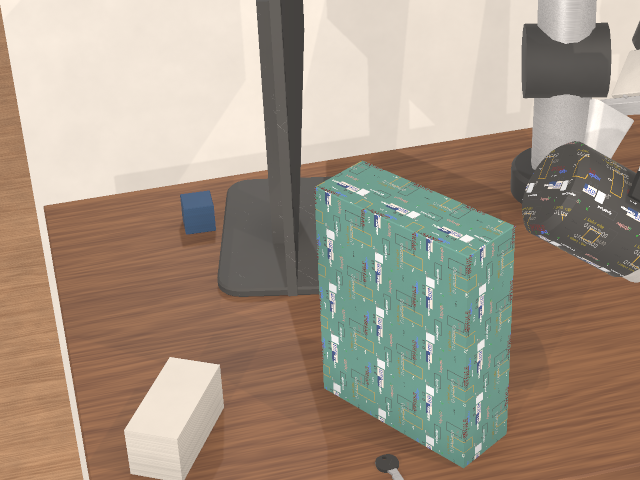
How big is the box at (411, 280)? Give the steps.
Real span ~ 22.2 cm
Opposite edges: (405, 434), (415, 183)
Apparent span = sqrt((415 - 405)**2 + (434 - 183)**2) = 251 px
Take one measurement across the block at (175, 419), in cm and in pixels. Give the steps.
Real span ~ 6.6 cm
Opposite edges: (142, 401), (207, 436)
Apparent span = sqrt((207 - 142)**2 + (436 - 401)**2) = 74 px
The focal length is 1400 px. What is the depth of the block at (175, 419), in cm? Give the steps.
Depth = focal length * real span / apparent span = 1400 * 6.6 / 74 = 124.9 cm
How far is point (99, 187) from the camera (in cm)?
182.4
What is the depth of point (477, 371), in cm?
112.5
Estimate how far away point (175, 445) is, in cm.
114.4
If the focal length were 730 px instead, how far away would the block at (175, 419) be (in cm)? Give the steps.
Depth = focal length * real span / apparent span = 730 * 6.6 / 74 = 65.1 cm
